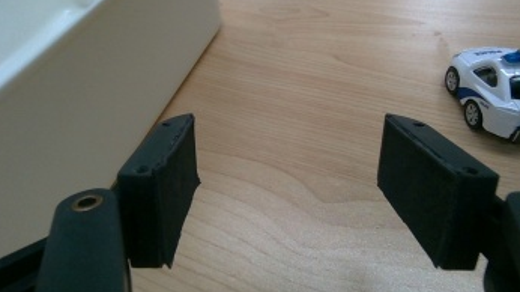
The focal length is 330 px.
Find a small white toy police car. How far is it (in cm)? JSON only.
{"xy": [508, 85], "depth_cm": 15.7}
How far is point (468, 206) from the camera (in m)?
0.069
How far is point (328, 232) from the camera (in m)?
0.156
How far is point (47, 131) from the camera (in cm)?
13.6
